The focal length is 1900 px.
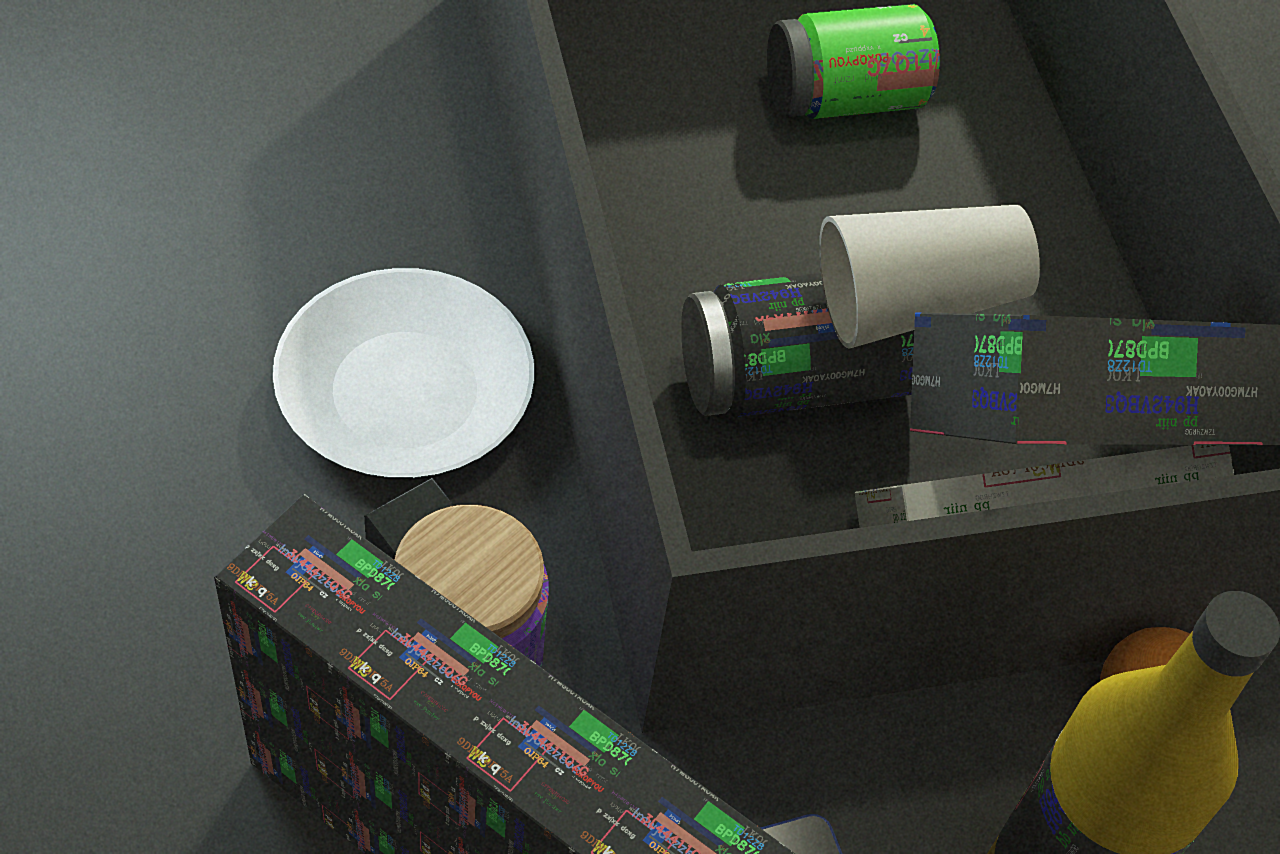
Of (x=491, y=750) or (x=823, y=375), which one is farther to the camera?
(x=823, y=375)

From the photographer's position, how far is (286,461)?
3.678 ft

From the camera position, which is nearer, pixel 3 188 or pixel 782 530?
pixel 782 530

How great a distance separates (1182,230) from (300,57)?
0.599 metres

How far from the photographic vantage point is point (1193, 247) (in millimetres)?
1166

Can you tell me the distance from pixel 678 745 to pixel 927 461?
0.247 m

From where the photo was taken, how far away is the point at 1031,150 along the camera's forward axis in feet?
4.306

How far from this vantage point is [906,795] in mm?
1033

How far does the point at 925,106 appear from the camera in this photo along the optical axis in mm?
1328

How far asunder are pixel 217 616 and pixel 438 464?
0.498ft

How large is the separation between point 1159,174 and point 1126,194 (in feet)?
0.163

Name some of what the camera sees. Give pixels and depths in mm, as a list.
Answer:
- jar (853, 62): 1261 mm
- cup (923, 266): 1051 mm

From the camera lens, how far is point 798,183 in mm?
1277

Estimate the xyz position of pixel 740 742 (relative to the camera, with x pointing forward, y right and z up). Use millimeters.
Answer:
(1042, 55, -173)

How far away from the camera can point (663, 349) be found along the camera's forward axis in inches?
46.76

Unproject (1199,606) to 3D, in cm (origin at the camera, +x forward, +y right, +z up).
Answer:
(105.8, 31.1, -10.0)

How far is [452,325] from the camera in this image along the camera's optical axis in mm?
1177

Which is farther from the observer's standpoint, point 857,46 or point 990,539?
point 857,46
